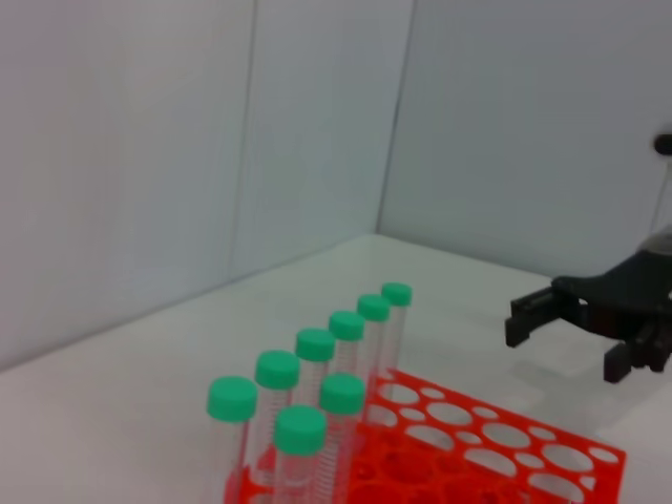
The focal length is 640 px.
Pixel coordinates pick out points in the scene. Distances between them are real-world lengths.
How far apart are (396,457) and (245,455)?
0.095 m

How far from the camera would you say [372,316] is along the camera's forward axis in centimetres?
38.9

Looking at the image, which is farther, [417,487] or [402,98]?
[402,98]

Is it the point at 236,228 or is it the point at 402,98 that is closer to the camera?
the point at 236,228

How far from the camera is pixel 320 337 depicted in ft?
1.100

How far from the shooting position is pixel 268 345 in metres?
0.583

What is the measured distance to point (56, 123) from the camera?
46.8cm

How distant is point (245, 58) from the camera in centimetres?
62.5

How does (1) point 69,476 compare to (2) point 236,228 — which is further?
(2) point 236,228

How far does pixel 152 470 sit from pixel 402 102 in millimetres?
699

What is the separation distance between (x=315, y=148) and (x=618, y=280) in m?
0.406

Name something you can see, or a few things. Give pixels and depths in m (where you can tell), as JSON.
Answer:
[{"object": "tubes", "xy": [300, 429], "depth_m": 0.251}, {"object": "rack", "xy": [589, 463]}]

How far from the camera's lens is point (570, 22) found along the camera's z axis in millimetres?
832

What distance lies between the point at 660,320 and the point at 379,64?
0.536m

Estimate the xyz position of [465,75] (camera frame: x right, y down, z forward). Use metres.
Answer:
(0.192, -0.254, 0.906)

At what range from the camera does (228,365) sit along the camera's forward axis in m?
0.538

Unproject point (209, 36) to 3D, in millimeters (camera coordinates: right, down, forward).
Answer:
(-106, -195, 573)

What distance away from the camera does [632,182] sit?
0.843m
